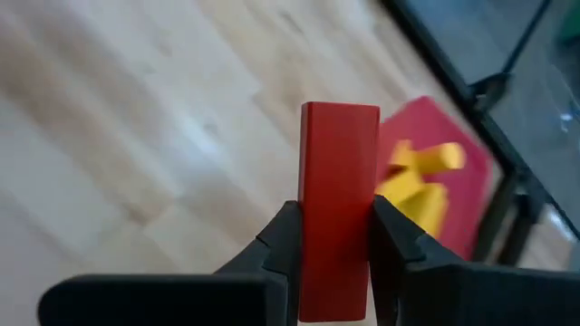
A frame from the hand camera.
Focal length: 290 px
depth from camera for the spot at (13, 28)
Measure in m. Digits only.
0.221

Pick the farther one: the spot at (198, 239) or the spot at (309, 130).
spot at (198, 239)

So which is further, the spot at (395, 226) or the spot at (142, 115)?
spot at (142, 115)

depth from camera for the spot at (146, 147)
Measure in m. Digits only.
0.247

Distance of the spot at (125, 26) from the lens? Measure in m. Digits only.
0.256

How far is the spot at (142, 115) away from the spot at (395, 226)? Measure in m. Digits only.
0.238

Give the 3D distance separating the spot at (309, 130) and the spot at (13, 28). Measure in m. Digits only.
0.269

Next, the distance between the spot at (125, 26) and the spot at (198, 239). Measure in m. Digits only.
0.197

